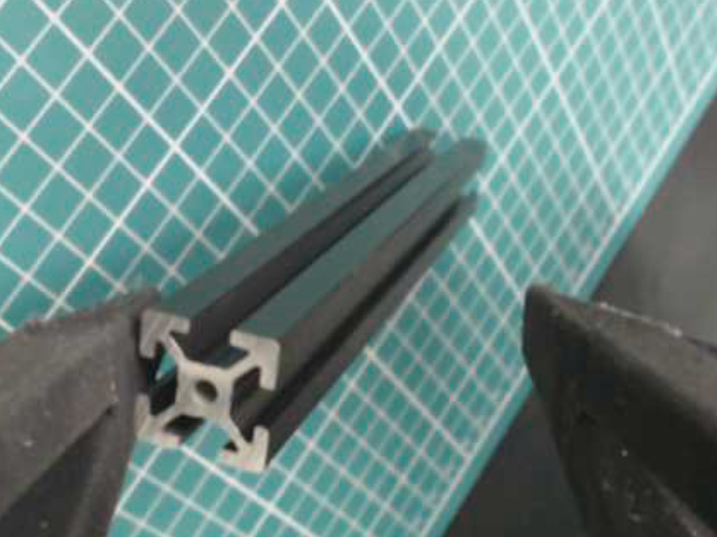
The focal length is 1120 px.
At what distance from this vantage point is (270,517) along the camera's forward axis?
0.284 m

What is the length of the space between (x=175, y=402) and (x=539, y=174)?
0.631 feet

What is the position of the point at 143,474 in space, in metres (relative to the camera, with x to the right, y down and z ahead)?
(-0.047, 0.045, 0.244)

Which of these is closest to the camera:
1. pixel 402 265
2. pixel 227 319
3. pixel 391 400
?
pixel 227 319

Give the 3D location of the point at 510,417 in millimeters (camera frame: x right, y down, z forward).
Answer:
(49, 49, 363)

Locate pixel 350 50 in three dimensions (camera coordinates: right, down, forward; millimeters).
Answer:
(-2, -47, 243)

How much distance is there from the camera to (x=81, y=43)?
193 millimetres

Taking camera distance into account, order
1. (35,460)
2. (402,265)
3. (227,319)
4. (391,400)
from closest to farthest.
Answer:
(35,460), (227,319), (402,265), (391,400)

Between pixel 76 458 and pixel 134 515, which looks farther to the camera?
pixel 134 515

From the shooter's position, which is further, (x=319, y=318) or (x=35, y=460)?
(x=319, y=318)

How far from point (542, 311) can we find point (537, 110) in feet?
0.520

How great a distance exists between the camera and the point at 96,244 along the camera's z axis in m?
0.212

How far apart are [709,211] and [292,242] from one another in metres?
0.291

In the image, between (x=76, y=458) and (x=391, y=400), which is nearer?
(x=76, y=458)

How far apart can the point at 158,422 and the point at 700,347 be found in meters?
0.070

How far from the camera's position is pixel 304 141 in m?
0.243

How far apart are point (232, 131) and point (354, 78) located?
3.5 cm

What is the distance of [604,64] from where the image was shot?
324mm

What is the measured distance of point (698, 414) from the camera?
0.106 meters

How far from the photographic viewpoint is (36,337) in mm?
118

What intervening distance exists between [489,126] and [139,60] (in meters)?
0.115

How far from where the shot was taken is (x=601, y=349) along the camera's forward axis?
13.2 centimetres

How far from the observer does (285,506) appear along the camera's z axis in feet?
0.942
